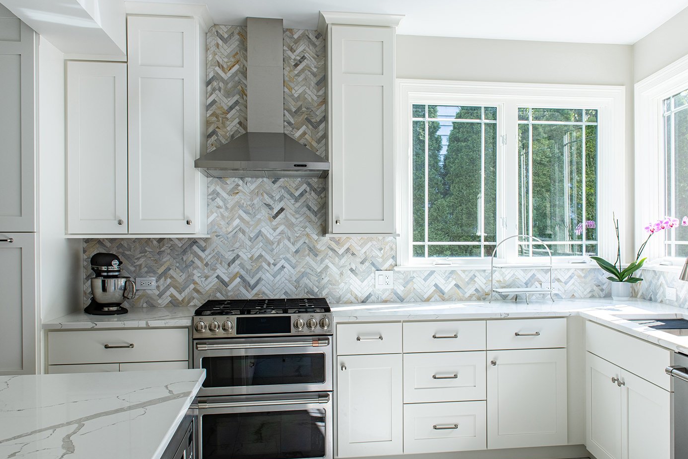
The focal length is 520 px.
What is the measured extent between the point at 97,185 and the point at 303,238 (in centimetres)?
122

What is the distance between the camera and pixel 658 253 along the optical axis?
3318 mm

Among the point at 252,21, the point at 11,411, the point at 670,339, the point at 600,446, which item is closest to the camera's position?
the point at 11,411

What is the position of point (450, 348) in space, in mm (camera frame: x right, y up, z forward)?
(609, -676, 2882)

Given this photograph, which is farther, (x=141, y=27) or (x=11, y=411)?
(x=141, y=27)

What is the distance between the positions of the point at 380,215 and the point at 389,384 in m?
0.99

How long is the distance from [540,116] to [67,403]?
131 inches

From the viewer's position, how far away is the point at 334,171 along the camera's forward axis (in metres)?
3.11

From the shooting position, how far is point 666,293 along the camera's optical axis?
310 cm

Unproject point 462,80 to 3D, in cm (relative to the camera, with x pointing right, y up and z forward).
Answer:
(81, 101, 349)

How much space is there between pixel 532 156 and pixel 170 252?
8.30 feet

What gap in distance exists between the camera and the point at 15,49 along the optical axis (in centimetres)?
267

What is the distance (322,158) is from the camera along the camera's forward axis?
118 inches

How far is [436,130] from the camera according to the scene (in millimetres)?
3548

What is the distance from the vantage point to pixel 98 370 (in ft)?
9.11

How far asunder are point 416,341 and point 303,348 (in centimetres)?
63

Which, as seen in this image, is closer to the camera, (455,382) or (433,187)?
(455,382)

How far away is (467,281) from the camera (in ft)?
11.3

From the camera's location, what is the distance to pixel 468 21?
126 inches

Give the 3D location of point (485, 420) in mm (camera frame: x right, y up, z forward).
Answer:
(816, -1099, 2895)

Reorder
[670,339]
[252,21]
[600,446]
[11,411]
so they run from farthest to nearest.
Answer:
[252,21]
[600,446]
[670,339]
[11,411]

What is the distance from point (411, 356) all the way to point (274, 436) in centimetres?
85

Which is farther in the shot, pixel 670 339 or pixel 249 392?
pixel 249 392
